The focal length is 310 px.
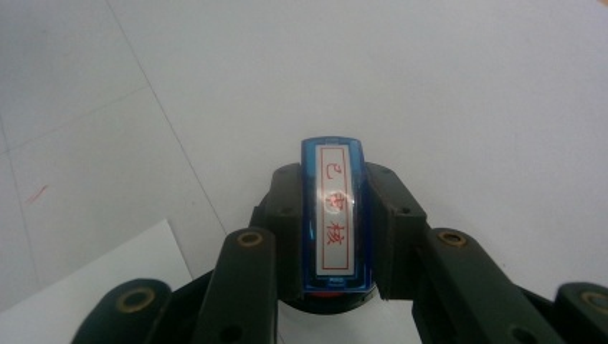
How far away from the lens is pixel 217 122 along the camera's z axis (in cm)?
19.1

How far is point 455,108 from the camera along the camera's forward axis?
0.189 metres

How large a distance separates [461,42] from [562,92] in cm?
6.9

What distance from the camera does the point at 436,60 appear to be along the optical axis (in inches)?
8.07

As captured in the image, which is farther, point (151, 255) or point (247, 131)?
point (247, 131)

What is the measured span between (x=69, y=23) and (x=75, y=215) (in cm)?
16.0

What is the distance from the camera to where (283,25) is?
0.224 m

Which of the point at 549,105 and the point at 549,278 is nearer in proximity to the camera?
the point at 549,278

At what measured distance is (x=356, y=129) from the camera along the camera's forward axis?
0.185m

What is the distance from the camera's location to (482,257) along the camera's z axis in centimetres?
6.3

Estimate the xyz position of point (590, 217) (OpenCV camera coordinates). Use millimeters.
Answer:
(146, 23, 157)

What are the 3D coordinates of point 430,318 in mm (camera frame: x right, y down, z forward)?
(27, 31, 66)

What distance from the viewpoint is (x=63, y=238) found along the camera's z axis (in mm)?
165

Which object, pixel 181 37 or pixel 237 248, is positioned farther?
pixel 181 37

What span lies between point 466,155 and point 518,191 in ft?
0.103

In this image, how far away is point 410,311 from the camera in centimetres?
14.2

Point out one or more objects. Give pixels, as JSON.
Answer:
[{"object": "blue stamp", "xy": [334, 215]}]

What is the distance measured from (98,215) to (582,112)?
28.5cm
